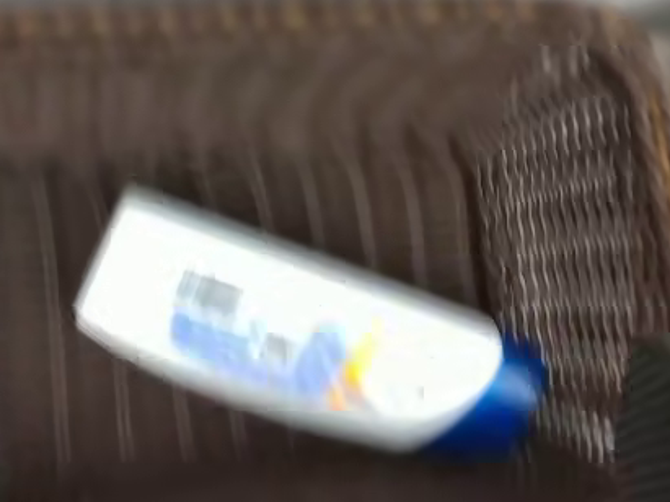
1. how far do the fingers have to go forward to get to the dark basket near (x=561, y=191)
about 25.7 cm
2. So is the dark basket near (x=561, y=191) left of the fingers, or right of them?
right
